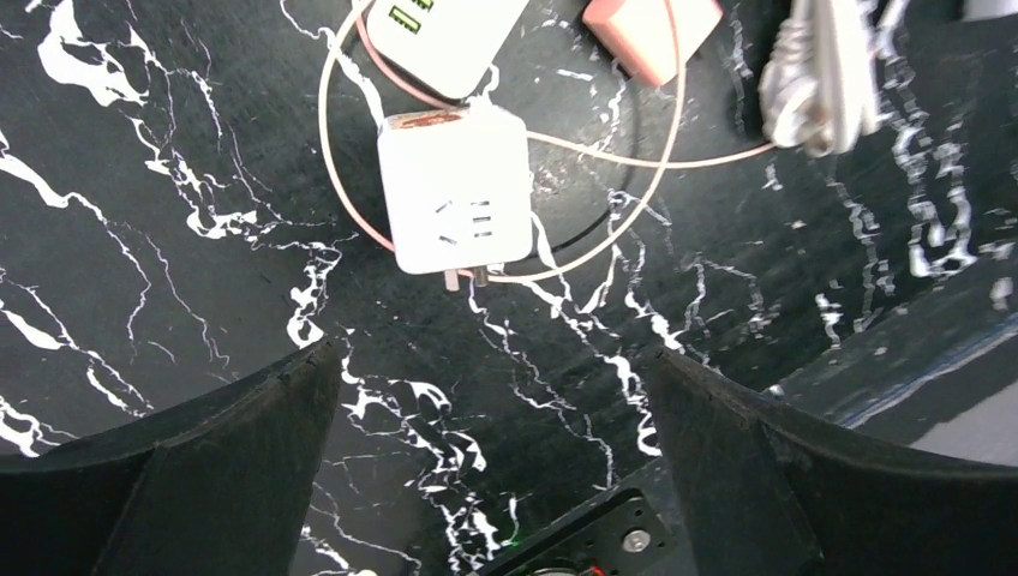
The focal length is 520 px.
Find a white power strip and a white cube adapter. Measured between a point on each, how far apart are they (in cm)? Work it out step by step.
White power strip: pixel (439, 36), depth ≈ 20.3 cm
White cube adapter: pixel (454, 162), depth ≈ 19.5 cm
Difference across the image ≈ 5.2 cm
Depth difference = 20.3 - 19.5 = 0.8 cm
Total distance = √(difference across the image² + depth difference²) = √(5.2² + 0.8²) = 5.3 cm
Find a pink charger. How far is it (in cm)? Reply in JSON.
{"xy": [627, 23], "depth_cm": 21.3}
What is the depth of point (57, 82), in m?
0.212
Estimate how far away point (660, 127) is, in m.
0.263
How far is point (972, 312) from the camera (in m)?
0.350
